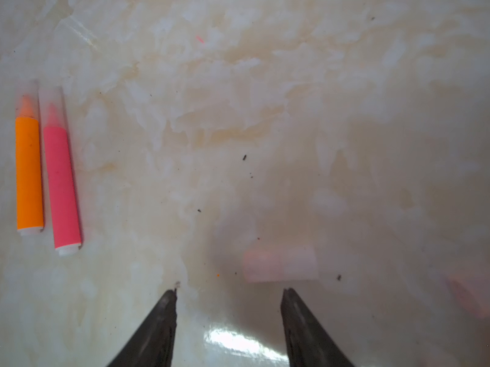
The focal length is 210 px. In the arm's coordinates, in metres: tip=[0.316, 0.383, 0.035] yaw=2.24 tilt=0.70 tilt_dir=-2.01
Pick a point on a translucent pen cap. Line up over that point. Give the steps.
Translucent pen cap: at (50, 94)
Spot straight below the gripper: (240, 284)
Offset right in the picture ≈ -0.178 m
Offset up in the picture ≈ 0.141 m
Picture right, in the arm's axes = (cos(yaw), sin(yaw)) = (cos(2.24), sin(2.24)) = (-0.620, 0.784)
Picture up, in the arm's axes = (-sin(yaw), cos(yaw)) = (-0.784, -0.620)
Move = offset right × picture right + offset up × picture up = -0.178 × (-0.620, 0.784) + 0.141 × (-0.784, -0.620) = (0.000, -0.227) m
Goal = tip + move = (0.316, 0.383) + (0.000, -0.227) = (0.316, 0.156) m
Length of the move = √(0.000² + (-0.227)²) = 0.227 m
Lined up to begin with (within 0.02 m)? 0.227 ≥ 0.02, so no
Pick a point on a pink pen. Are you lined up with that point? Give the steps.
Pink pen: at (61, 184)
Spot straight below the gripper: (240, 284)
Offset right in the picture ≈ -0.140 m
Offset up in the picture ≈ 0.060 m
Picture right, in the arm's axes = (cos(yaw), sin(yaw)) = (cos(2.24), sin(2.24)) = (-0.620, 0.784)
Picture up, in the arm's axes = (-sin(yaw), cos(yaw)) = (-0.784, -0.620)
Move = offset right × picture right + offset up × picture up = -0.140 × (-0.620, 0.784) + 0.060 × (-0.784, -0.620) = (0.040, -0.147) m
Goal = tip + move = (0.316, 0.383) + (0.040, -0.147) = (0.356, 0.236) m
Length of the move = √(0.040² + (-0.147)²) = 0.152 m
Lined up (within 0.02 m)? 0.152 ≥ 0.02, so no
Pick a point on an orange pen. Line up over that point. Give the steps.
Orange pen: at (28, 168)
Spot straight below the gripper: (240, 284)
Offset right in the picture ≈ -0.183 m
Offset up in the picture ≈ 0.075 m
Picture right, in the arm's axes = (cos(yaw), sin(yaw)) = (cos(2.24), sin(2.24)) = (-0.620, 0.784)
Picture up, in the arm's axes = (-sin(yaw), cos(yaw)) = (-0.784, -0.620)
Move = offset right × picture right + offset up × picture up = -0.183 × (-0.620, 0.784) + 0.075 × (-0.784, -0.620) = (0.055, -0.190) m
Goal = tip + move = (0.316, 0.383) + (0.055, -0.190) = (0.371, 0.193) m
Length of the move = √(0.055² + (-0.190)²) = 0.198 m
Lined up to begin with (within 0.02 m)? 0.198 ≥ 0.02, so no
